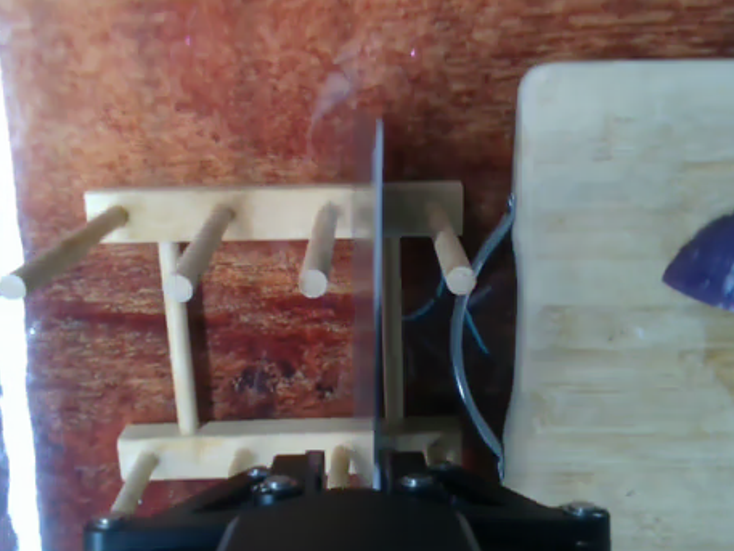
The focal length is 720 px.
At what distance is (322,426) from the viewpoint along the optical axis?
33.2 centimetres

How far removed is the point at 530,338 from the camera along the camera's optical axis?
0.316 m

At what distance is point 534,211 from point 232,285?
0.443 feet

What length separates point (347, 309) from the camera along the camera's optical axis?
327 millimetres

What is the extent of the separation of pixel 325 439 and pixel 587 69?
189 millimetres

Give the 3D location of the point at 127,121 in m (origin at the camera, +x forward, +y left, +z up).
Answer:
(0.303, 0.100, 0.065)

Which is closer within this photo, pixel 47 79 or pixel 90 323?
pixel 47 79

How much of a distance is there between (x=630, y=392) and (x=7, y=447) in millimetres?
289

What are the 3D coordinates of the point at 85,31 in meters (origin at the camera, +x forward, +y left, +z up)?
(0.292, 0.114, 0.099)

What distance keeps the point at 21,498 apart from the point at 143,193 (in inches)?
6.64

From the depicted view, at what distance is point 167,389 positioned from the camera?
33.9 cm

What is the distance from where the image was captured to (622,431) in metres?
0.328

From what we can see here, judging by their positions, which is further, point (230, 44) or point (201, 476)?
point (201, 476)

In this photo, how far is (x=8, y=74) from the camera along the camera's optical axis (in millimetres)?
297

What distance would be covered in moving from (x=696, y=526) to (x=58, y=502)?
0.304 m

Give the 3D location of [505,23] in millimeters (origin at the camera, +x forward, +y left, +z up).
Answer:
(293, -56, 102)

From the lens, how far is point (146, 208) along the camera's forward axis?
0.995ft

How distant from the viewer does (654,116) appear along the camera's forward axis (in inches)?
11.31

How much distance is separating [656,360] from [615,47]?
13.4cm

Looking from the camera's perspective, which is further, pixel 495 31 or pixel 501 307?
pixel 501 307

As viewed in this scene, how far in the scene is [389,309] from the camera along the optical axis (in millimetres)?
321
